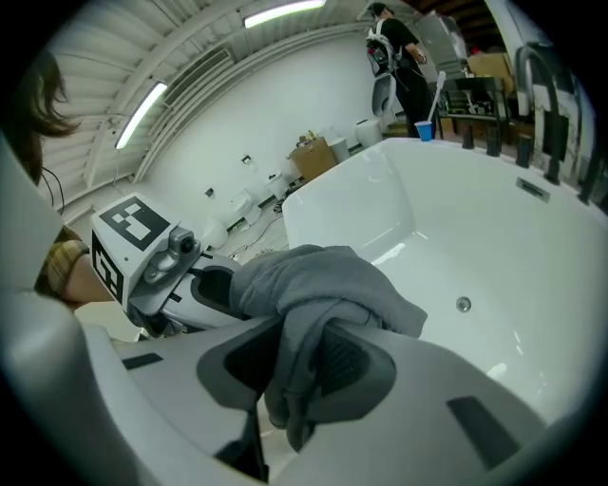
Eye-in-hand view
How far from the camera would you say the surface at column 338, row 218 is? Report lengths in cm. 72 cm.
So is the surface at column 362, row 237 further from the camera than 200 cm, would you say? No.
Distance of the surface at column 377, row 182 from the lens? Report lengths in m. 0.66 m.
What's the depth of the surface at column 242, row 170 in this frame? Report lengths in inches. 105 in.
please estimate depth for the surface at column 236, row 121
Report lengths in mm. 2096 mm.
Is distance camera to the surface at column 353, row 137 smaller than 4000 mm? Yes.
